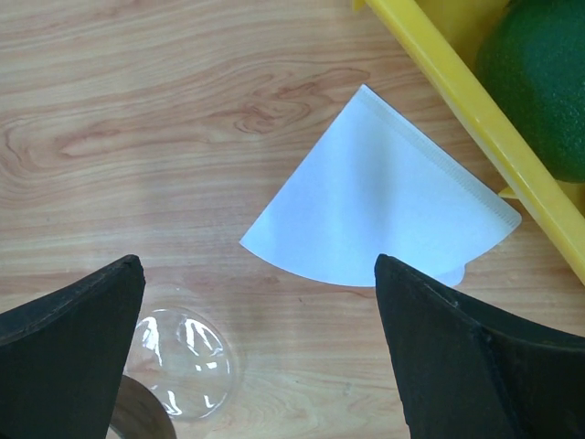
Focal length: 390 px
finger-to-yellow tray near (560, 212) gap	4.9 inches
